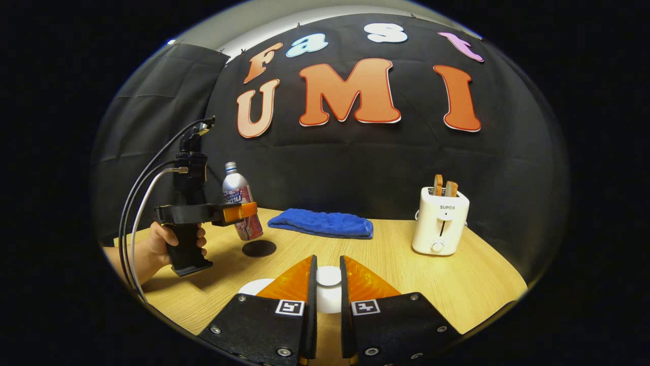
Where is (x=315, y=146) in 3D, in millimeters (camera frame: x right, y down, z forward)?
(-41, -173, 586)

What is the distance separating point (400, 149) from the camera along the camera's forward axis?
46.5 centimetres

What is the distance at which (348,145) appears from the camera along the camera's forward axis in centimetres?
53.7

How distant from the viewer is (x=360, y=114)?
486mm

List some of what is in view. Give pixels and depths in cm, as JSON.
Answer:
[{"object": "dark round coaster", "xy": [259, 248], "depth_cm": 37.5}, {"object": "white teacup lid", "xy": [328, 277], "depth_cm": 11.2}, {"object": "pale wooden tabletop", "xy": [396, 274], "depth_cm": 25.9}]

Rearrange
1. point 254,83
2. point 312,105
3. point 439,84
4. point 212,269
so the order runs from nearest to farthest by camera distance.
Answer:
1. point 212,269
2. point 439,84
3. point 312,105
4. point 254,83

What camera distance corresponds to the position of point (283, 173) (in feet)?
2.162

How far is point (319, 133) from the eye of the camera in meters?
0.570

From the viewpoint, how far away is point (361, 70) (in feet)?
1.421

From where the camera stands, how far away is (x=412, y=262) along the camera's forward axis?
0.945 ft

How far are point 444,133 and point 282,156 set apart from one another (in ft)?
2.000

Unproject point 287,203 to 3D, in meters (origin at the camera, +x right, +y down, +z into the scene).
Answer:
(-0.168, 0.077, 0.684)

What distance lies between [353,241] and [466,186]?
0.427 meters

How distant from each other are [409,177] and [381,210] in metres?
0.167

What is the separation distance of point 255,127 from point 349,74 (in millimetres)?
501

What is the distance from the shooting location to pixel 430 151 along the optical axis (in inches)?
16.60

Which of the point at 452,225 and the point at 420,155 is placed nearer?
the point at 452,225

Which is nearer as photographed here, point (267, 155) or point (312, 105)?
point (312, 105)
